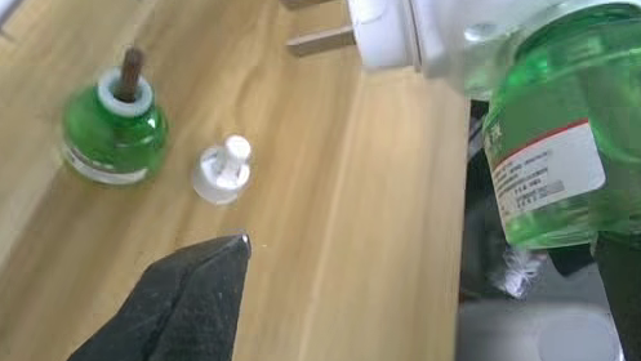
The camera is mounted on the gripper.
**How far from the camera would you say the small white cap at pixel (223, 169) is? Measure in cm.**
26.5 cm from the camera.

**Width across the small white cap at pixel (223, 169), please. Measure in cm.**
It measures about 2.8 cm.

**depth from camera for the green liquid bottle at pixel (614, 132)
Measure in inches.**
I'd say 3.5 in.

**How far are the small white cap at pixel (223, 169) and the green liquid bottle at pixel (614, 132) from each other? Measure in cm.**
That's roughly 21.3 cm.

